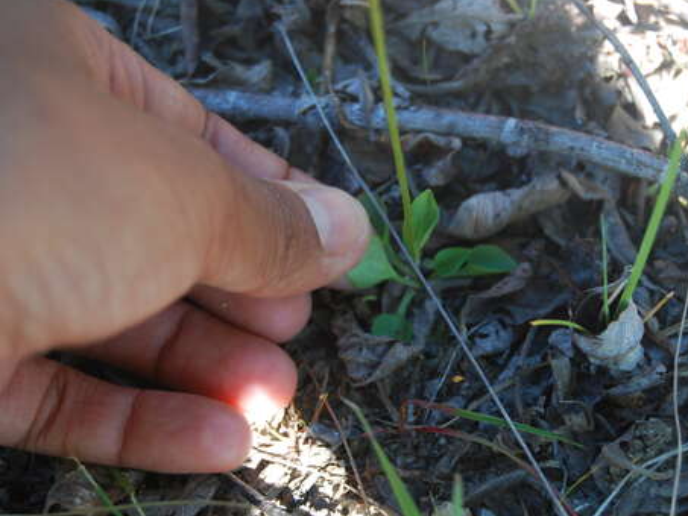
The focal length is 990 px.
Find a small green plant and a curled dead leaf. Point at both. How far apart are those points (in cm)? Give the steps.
Small green plant: at (641, 249), depth ≈ 26.3 cm
Curled dead leaf: at (504, 207), depth ≈ 31.9 cm
Difference across the image ≈ 3.4 cm
Depth difference = 31.9 − 26.3 = 5.6 cm
Straight-line distance = √(difference across the image² + depth difference²) = √(3.4² + 5.6²) = 6.6 cm
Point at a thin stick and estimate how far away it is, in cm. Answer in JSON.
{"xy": [441, 125], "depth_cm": 33.7}
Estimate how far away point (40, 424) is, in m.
0.289
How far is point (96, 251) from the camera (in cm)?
21.6
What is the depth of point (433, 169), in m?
0.333
